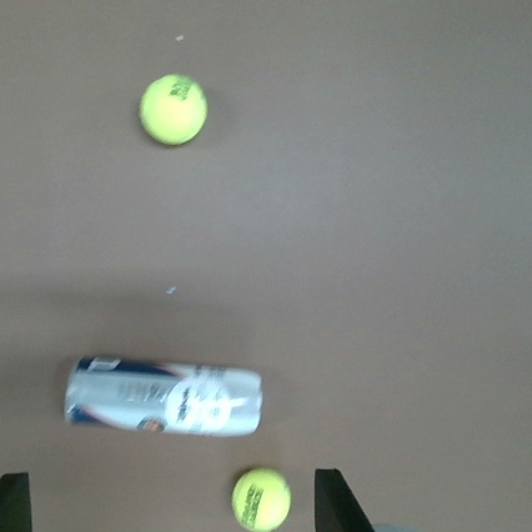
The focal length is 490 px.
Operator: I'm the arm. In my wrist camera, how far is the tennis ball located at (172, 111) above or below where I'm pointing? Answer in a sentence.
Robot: In the eye-in-hand camera, the up/down gap between the gripper's aim and the tennis ball located at (172, 111) is 21.5 centimetres up.
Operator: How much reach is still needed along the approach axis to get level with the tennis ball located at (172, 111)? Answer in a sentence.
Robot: The forward distance from the fingertips along the tool axis to the tennis ball located at (172, 111) is 35.8 centimetres.
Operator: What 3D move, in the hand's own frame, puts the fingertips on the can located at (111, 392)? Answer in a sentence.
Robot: The hand-frame displacement from the fingertips to the can located at (111, 392) is 8.6 centimetres left, 7.9 centimetres down and 35.0 centimetres forward.
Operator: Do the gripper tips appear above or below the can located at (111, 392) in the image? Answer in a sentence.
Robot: The gripper tips appear below the can located at (111, 392) in the image.
